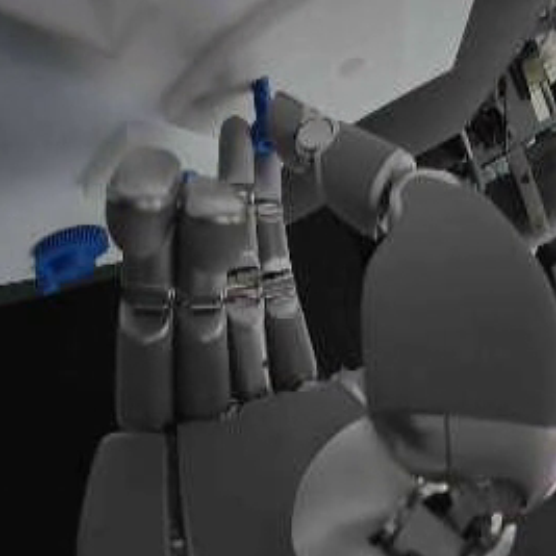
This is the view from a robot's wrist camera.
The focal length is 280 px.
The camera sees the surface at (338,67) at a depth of 0.125 meters.
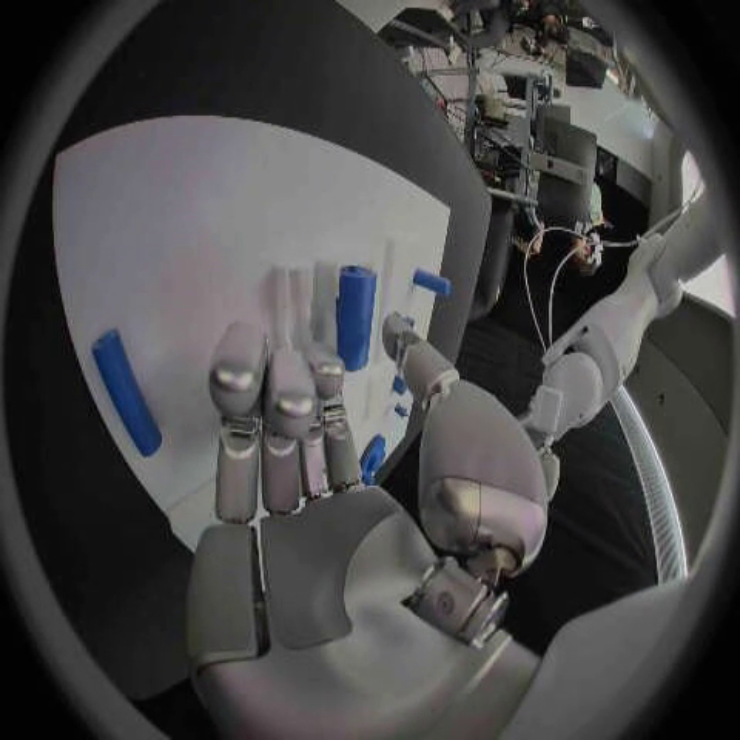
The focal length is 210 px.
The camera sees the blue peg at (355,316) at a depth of 0.135 meters.
